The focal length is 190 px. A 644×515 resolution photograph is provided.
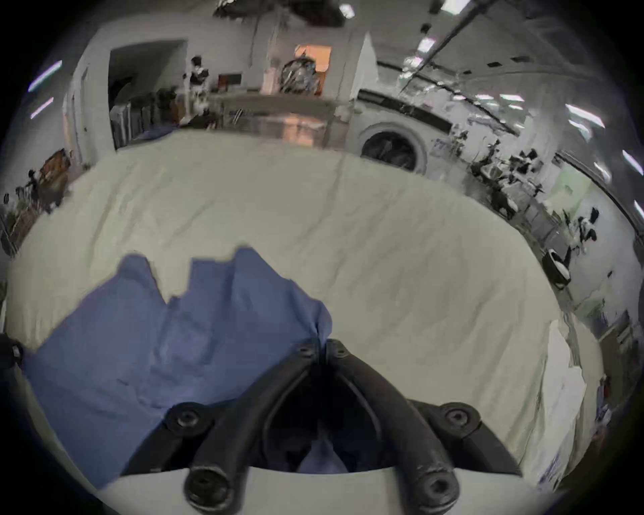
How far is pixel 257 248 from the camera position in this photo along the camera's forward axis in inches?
9.41

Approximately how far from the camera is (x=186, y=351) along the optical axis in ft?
0.385

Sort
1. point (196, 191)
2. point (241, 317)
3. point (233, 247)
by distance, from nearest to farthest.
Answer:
1. point (241, 317)
2. point (233, 247)
3. point (196, 191)

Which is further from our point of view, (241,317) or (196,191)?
(196,191)

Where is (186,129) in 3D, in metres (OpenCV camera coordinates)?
(-2.412, -2.291, 2.318)

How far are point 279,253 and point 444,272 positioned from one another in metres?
0.253

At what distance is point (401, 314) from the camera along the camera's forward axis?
0.681 feet

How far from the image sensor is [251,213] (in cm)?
28.4

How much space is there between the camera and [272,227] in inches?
10.62

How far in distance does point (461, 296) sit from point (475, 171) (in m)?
6.584

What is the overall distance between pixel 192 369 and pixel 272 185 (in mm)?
332

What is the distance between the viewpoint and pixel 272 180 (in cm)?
36.4

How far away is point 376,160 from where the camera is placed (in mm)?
1063

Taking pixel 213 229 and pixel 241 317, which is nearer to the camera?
pixel 241 317

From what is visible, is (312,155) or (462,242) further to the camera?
(312,155)

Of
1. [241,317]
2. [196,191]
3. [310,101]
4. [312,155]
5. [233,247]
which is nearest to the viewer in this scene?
[241,317]

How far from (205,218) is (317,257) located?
188mm

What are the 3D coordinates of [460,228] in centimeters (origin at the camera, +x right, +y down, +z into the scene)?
(32.9, -6.9, 37.4)

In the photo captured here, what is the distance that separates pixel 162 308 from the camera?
0.157 meters

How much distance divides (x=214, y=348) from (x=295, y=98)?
3.572 feet

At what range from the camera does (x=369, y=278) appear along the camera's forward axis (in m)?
0.236

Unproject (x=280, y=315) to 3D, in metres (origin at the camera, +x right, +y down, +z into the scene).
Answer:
(-0.035, 0.049, 0.154)

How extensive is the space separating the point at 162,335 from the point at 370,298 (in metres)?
0.221
